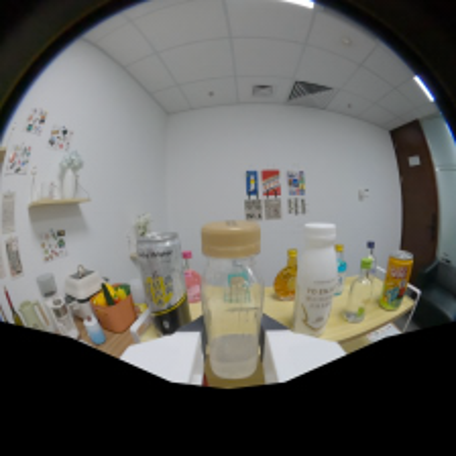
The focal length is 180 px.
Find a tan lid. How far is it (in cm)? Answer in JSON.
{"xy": [229, 239], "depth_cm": 8.6}
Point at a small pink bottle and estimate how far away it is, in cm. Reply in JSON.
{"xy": [192, 277], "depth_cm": 31.0}
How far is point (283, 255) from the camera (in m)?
2.01
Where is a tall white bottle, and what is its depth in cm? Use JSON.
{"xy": [316, 263], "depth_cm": 17.5}
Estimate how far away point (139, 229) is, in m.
1.33
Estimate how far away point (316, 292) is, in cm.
17.4
